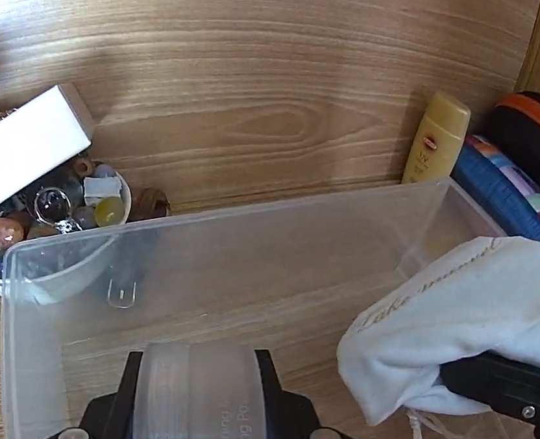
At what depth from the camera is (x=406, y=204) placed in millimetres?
235

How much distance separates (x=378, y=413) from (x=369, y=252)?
0.132 m

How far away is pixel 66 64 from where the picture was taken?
0.671 ft

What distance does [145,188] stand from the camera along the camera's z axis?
10.93 inches

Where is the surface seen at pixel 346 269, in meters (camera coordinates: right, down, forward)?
(0.049, 0.031, 0.250)

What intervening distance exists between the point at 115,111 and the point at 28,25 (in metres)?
0.082

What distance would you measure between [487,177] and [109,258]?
30.3 centimetres

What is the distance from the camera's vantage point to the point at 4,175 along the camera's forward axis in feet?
0.510

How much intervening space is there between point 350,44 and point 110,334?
25.9 cm

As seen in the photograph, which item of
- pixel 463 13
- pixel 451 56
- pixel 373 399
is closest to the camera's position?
pixel 373 399

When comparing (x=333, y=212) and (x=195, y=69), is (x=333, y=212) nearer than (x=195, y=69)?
Yes

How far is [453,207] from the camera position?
0.240 meters

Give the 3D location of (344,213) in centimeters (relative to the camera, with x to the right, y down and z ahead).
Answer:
(4.0, -0.3, 21.2)

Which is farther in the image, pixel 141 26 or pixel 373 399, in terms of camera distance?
pixel 141 26

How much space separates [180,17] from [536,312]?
0.234m

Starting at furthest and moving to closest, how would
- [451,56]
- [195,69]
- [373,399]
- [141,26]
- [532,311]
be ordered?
[451,56] → [195,69] → [141,26] → [373,399] → [532,311]

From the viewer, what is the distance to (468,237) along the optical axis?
0.763ft

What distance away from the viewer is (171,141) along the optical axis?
10.52 inches

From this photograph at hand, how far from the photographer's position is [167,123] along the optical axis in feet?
0.848

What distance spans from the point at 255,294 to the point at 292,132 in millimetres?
138

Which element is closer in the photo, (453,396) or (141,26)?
(453,396)

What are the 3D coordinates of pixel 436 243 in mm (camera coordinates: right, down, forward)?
(116, 14, 259)

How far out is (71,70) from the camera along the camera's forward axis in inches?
8.19
